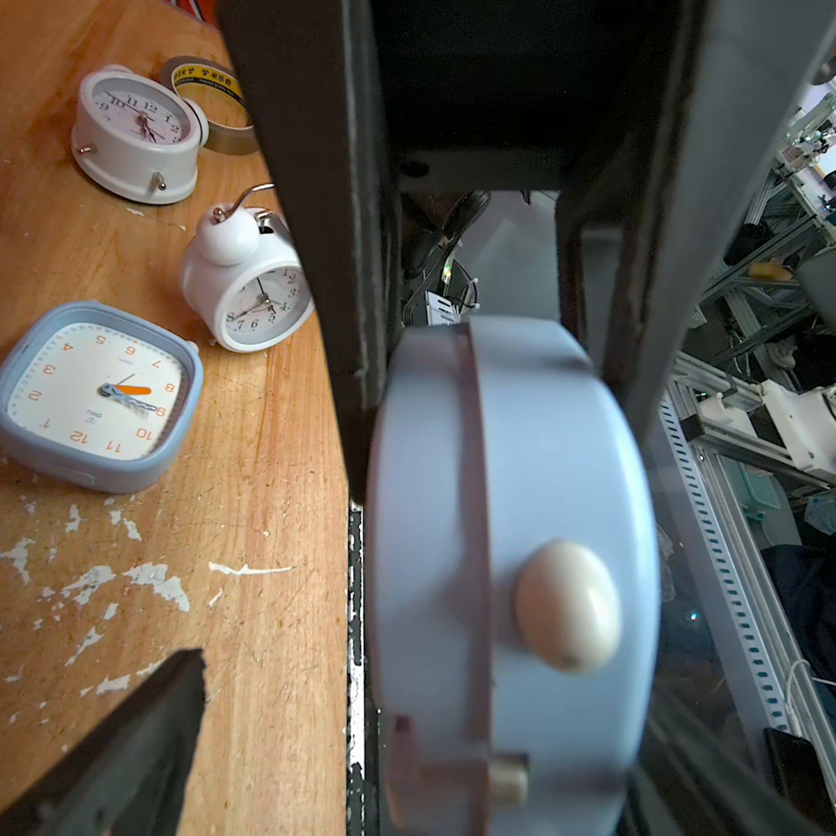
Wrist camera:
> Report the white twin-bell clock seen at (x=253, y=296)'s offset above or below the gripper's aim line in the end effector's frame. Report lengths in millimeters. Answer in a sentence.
That's 7 mm up, gripper frame.
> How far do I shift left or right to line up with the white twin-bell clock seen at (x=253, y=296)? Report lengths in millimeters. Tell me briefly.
Probably 93 mm to the left.
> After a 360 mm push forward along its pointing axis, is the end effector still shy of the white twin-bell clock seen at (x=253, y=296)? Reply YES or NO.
NO
